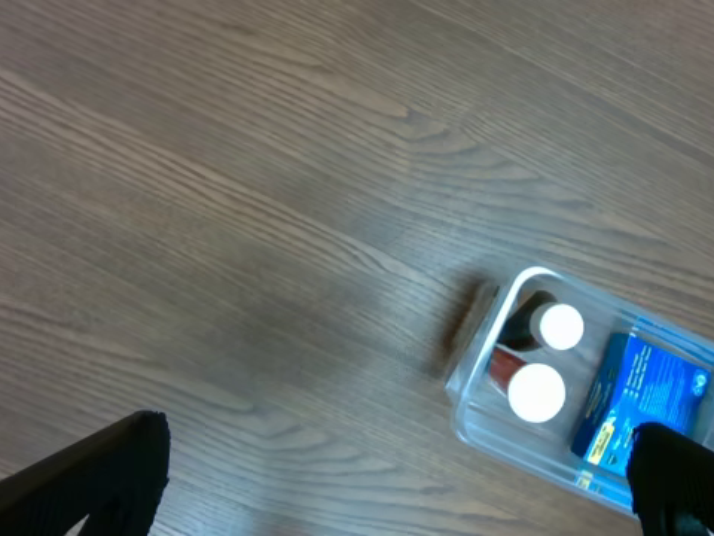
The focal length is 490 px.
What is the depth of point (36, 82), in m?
0.385
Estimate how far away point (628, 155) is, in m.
0.440
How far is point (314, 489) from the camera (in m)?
0.406
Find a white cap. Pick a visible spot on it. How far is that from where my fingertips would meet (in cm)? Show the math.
Where the fingertips would meet: pixel (393, 440), depth ≈ 9.5 cm
White cap: pixel (536, 386), depth ≈ 28.2 cm
Ahead = object depth − fingertip depth = 28.2 − 9.5 = 18.7 cm
Right of the fingertips ≈ 8.2 cm
Down from the fingertips ≈ 3.5 cm
Total distance = √(ahead² + right² + down²) = √(18.7² + 8.2² + 3.5²) = 20.7 cm
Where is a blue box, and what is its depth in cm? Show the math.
Pixel: (649, 387)
Edges: (617, 472), (663, 350)
Apparent span = √((663 − 617)² + (472 − 350)²) = 130 px
Physical span ≈ 10.9 cm
Distance = focal length × physical span ÷ apparent span = 490 × 10.9 ÷ 130 = 41.1 cm
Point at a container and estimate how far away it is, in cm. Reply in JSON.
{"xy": [555, 466], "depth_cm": 41.7}
